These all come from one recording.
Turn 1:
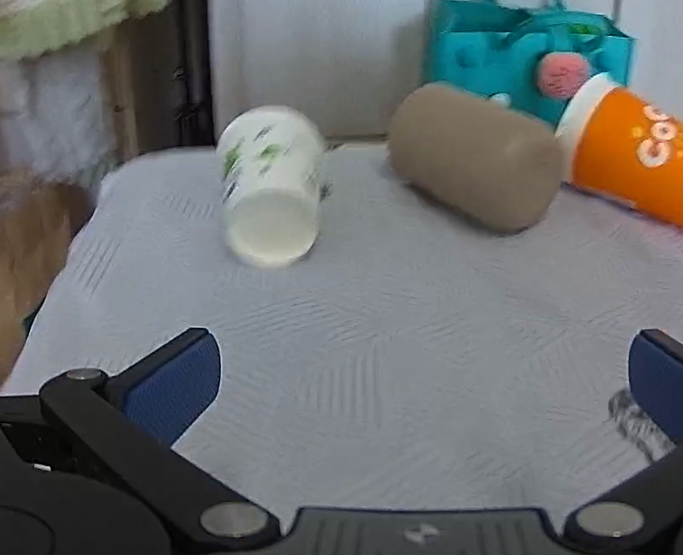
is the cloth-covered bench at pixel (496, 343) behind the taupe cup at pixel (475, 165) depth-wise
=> No
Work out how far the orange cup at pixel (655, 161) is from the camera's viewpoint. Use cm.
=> 38.7 centimetres
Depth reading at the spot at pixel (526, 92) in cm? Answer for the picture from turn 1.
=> 83.7 centimetres
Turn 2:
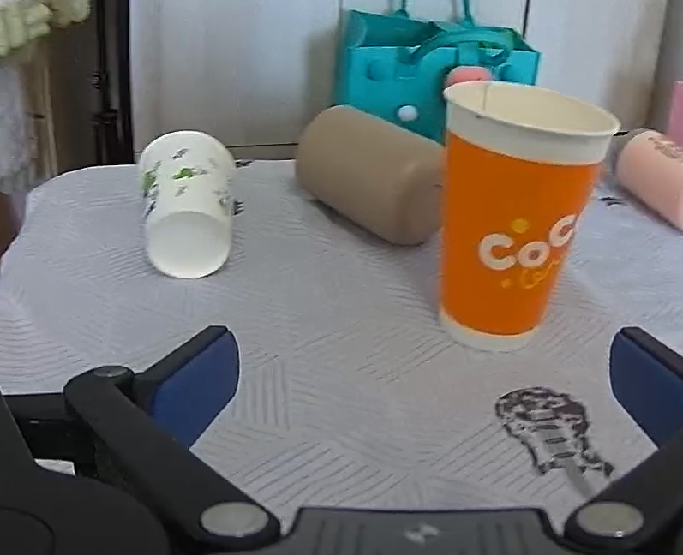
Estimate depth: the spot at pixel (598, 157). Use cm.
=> 28.7 centimetres
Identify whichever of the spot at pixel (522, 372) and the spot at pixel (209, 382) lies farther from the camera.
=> The spot at pixel (522, 372)
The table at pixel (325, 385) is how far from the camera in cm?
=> 32.2 centimetres
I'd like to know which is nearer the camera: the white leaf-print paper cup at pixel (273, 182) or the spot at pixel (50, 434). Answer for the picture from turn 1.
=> The spot at pixel (50, 434)
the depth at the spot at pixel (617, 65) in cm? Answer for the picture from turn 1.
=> 82.2 centimetres
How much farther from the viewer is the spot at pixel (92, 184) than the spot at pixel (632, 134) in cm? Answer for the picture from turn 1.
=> 66.0 centimetres
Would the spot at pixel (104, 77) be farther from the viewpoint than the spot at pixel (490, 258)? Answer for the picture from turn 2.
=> Yes
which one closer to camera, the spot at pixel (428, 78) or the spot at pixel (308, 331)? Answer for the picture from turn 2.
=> The spot at pixel (308, 331)
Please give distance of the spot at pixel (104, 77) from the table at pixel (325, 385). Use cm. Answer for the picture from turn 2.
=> 100.6 centimetres
